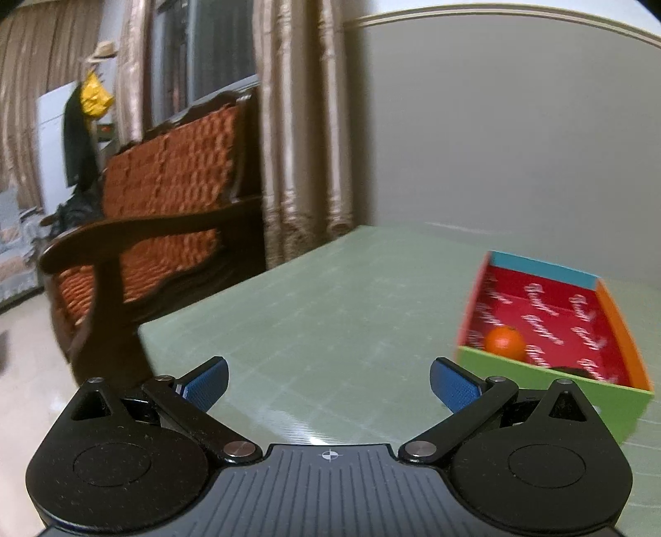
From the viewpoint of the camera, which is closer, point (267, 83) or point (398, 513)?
point (398, 513)

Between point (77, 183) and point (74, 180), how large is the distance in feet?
0.12

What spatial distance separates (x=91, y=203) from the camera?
148.6 centimetres

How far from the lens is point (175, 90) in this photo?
1.46m

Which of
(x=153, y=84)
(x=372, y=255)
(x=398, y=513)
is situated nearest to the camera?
(x=398, y=513)

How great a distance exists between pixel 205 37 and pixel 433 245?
1470mm

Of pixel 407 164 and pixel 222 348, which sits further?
pixel 407 164

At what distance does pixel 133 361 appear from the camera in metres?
0.57

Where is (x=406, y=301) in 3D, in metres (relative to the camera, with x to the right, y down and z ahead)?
(0.094, 0.019, 0.373)

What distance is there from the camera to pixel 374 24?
55.5 cm

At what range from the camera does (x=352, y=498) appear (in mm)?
47

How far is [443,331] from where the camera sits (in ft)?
1.02

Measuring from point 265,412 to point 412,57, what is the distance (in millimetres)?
738

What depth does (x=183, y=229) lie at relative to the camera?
612 millimetres

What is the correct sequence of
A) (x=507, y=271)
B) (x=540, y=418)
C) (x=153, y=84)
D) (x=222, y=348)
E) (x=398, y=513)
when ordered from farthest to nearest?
(x=153, y=84) → (x=507, y=271) → (x=222, y=348) → (x=540, y=418) → (x=398, y=513)

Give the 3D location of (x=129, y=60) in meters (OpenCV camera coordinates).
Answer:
(-1.219, -1.370, 1.195)

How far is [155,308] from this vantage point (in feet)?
2.09

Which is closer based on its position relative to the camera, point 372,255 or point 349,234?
point 372,255

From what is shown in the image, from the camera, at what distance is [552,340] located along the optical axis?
0.28 metres

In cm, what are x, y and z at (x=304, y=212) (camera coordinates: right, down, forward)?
(-5.8, -17.0, 70.2)

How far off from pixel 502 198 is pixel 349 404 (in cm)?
55.2

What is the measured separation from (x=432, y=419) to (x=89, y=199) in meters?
2.18

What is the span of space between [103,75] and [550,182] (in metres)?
2.68
